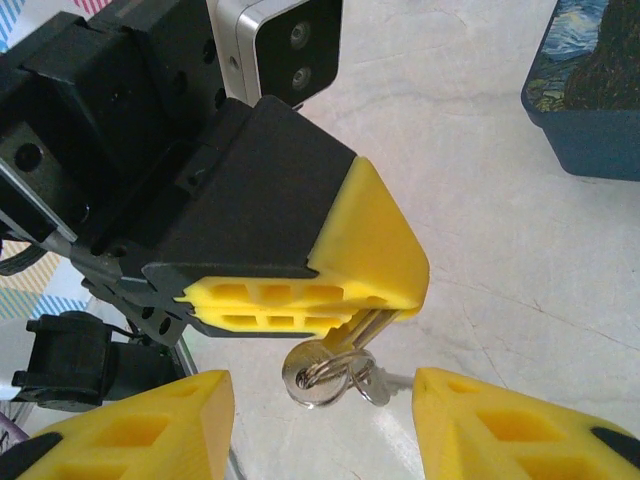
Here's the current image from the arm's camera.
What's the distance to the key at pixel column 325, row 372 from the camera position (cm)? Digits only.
9.6

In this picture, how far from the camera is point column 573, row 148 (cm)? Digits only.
20.2

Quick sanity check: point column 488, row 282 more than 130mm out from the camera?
Yes

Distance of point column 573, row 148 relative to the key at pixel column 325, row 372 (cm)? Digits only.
18.7

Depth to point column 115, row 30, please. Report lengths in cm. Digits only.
8.6

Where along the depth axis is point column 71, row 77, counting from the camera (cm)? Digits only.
7.7

